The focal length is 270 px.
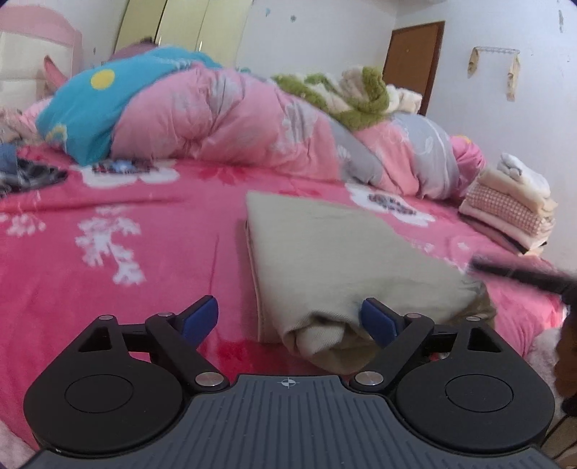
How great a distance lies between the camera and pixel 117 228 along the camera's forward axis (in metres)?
0.245

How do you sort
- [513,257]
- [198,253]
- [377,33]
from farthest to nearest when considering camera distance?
[377,33]
[513,257]
[198,253]

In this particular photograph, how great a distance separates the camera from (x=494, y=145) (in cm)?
138.3

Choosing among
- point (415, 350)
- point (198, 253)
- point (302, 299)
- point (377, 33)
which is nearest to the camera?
point (415, 350)

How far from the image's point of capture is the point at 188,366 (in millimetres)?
66

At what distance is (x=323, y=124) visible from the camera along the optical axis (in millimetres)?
610

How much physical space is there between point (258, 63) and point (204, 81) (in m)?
2.132

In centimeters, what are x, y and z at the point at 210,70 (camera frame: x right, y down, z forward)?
(-18.7, -39.6, 53.3)

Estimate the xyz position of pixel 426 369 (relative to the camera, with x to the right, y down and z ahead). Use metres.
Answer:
(0.038, 0.036, 0.061)

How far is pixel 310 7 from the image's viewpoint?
6.574ft

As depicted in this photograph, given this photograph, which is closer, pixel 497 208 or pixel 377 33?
pixel 497 208

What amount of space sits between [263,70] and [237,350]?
268.1 centimetres

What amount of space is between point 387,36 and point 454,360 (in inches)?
134.21

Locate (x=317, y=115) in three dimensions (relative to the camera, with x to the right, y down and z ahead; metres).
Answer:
(0.068, -0.295, 0.606)

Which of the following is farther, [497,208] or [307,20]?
[307,20]

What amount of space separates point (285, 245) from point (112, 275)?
0.141m

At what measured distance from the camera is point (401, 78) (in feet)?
7.265

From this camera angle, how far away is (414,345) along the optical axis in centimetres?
7.5

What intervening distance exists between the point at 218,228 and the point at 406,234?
332 millimetres

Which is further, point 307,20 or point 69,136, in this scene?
point 307,20

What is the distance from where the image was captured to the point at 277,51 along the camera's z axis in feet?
7.143

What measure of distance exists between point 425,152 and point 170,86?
2.283 feet

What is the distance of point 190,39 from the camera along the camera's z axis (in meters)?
1.605
